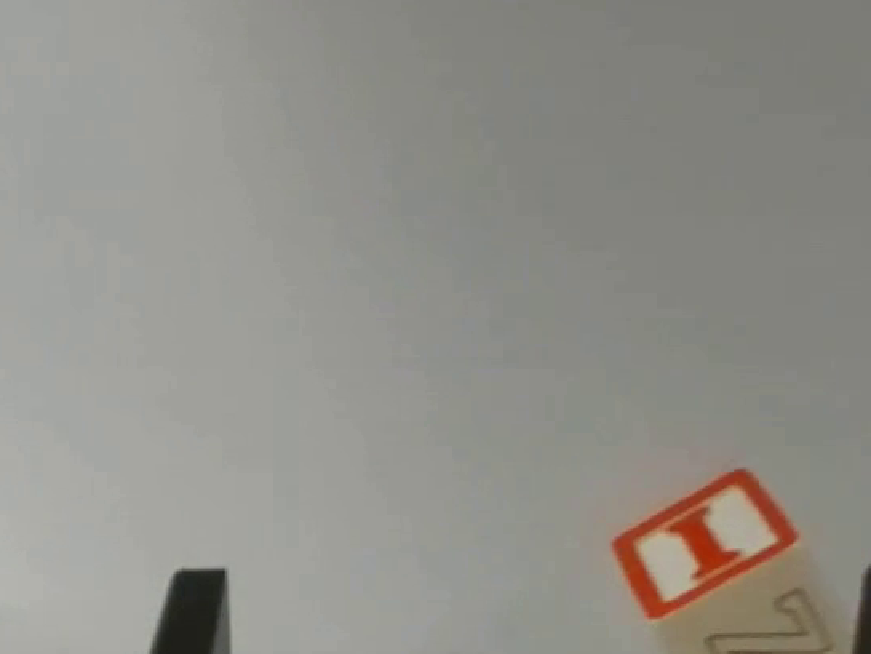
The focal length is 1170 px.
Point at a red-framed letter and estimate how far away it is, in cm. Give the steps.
Pixel: (747, 610)
Endpoints: (659, 639), (810, 559)
Size in pixels = √((810 - 659)² + (639 - 559)²) = 171 px
Actual size ≈ 3.0 cm
Depth = focal length × actual size / size in pixels = 1170 × 3.0 / 171 = 20.5 cm
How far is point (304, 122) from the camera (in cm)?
19.7
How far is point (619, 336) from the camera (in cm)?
21.6
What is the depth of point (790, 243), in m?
0.209
